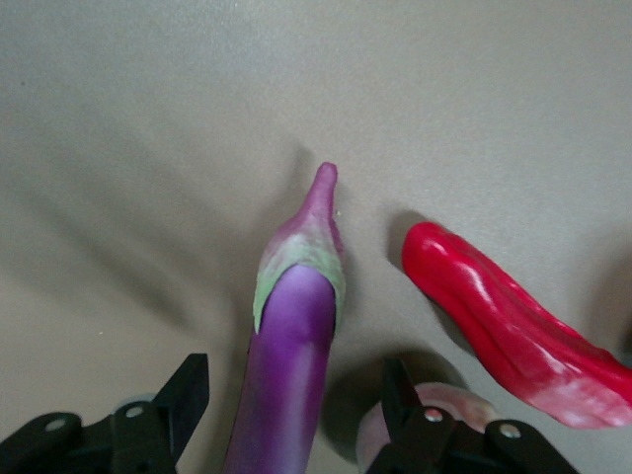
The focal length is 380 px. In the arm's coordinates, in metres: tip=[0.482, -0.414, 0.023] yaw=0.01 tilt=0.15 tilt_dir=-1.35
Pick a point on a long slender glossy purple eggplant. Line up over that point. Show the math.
Long slender glossy purple eggplant: at (285, 366)
Spot straight below the gripper: (295, 385)
Gap right in the picture ≈ -0.003 m
Gap up in the picture ≈ 0.013 m
Picture right, in the arm's axes = (cos(yaw), sin(yaw)) = (cos(0.01), sin(0.01)) = (1.000, 0.010)
Picture up, in the arm's axes = (-sin(yaw), cos(yaw)) = (-0.010, 1.000)
Move = gap right * picture right + gap up * picture up = -0.003 * (1.000, 0.010) + 0.013 * (-0.010, 1.000) = (-0.003, 0.013) m
Target = tip + move = (0.482, -0.414) + (-0.003, 0.013) = (0.479, -0.401) m
Length of the move = sqrt((-0.003)^2 + 0.013^2) = 0.013 m
Lined up already (within 0.02 m)? 0.013 < 0.02, so yes
